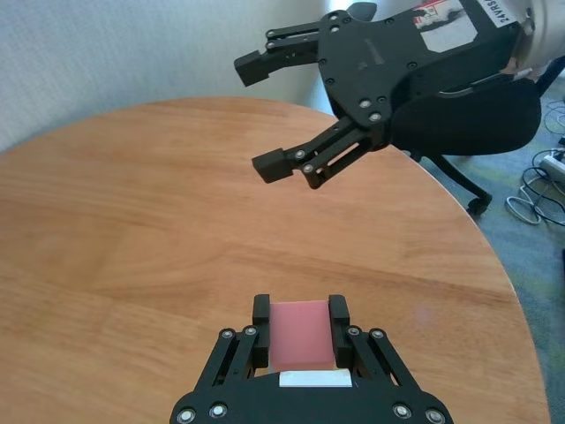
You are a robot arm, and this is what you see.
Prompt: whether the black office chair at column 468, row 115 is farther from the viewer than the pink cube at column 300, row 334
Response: yep

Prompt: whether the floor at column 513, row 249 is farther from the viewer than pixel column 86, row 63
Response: yep

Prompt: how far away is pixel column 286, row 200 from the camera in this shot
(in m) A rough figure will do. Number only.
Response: 0.34

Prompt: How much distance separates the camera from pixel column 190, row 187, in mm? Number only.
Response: 364

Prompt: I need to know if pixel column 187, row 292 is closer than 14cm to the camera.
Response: nope

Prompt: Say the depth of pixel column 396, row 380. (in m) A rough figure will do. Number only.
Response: 0.12

